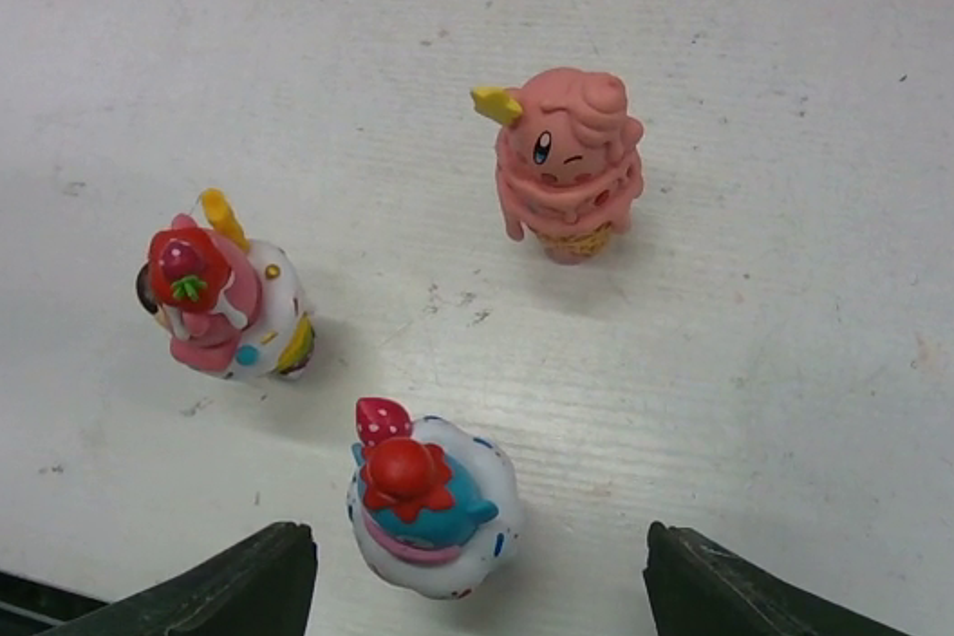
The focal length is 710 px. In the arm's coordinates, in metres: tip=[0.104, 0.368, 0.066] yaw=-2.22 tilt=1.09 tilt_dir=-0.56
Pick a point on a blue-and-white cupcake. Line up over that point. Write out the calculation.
Blue-and-white cupcake: at (430, 499)
Spot straight below the gripper: (470, 513)
Offset right in the image ≈ -0.006 m
Offset up in the image ≈ 0.002 m
Image right, in the arm's axes = (cos(yaw), sin(yaw)) = (cos(-2.22), sin(-2.22)) = (-0.605, -0.797)
Image up, in the arm's axes = (-sin(yaw), cos(yaw)) = (0.797, -0.605)
Move = offset right × image right + offset up × image up = -0.006 × (-0.605, -0.797) + 0.002 × (0.797, -0.605) = (0.005, 0.004) m
New position = tip + move = (0.104, 0.368) + (0.005, 0.004) = (0.109, 0.372) m
Distance to move = √(0.005² + 0.004²) = 0.006 m
Lined up to begin with (within 0.02 m)? 0.006 < 0.02, so yes
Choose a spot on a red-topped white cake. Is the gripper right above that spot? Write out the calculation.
Red-topped white cake: at (226, 309)
Spot straight below the gripper: (470, 513)
Offset right in the image ≈ -0.060 m
Offset up in the image ≈ 0.049 m
Image right, in the arm's axes = (cos(yaw), sin(yaw)) = (cos(-2.22), sin(-2.22)) = (-0.605, -0.797)
Image up, in the arm's axes = (-sin(yaw), cos(yaw)) = (0.797, -0.605)
Move = offset right × image right + offset up × image up = -0.060 × (-0.605, -0.797) + 0.049 × (0.797, -0.605) = (0.075, 0.018) m
New position = tip + move = (0.104, 0.368) + (0.075, 0.018) = (0.179, 0.386) m
Distance to move = √(0.075² + 0.018²) = 0.077 m
Lined up (within 0.02 m)? 0.077 ≥ 0.02, so no
